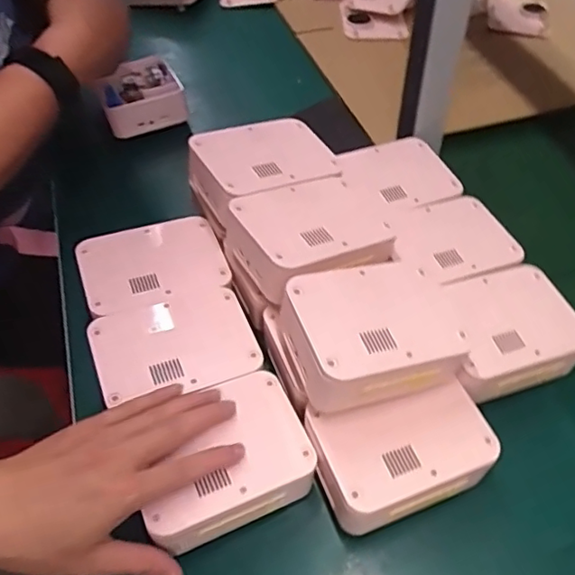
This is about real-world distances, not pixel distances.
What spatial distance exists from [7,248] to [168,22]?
1.594 feet

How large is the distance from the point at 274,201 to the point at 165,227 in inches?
5.31

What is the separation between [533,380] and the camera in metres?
0.472

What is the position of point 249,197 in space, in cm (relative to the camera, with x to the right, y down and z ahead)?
(-3.2, -7.9, 51.3)

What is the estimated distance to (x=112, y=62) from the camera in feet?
2.024

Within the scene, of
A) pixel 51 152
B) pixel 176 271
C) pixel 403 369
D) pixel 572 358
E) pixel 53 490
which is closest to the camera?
pixel 53 490

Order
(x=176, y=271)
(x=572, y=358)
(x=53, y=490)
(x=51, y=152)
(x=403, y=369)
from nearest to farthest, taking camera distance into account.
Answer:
(x=53, y=490) → (x=403, y=369) → (x=572, y=358) → (x=176, y=271) → (x=51, y=152)

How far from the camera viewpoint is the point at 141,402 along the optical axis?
0.435m

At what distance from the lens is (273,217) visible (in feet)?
1.632

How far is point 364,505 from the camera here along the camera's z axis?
0.391 meters

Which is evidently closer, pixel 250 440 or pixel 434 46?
pixel 250 440

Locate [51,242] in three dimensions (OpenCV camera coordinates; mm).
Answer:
(-286, -55, 740)

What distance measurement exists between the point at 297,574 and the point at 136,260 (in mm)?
311

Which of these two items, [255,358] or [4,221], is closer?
[255,358]

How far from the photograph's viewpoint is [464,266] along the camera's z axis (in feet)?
1.696

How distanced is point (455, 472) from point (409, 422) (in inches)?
1.88

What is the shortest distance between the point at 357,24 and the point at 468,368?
0.624 meters

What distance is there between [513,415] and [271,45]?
0.774 metres

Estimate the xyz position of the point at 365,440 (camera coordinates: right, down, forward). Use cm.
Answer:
(5.7, 11.2, 42.2)

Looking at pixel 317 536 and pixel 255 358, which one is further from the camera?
pixel 255 358

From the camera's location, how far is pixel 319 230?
1.604ft

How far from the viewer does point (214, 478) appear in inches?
16.23

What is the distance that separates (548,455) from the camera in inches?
18.16
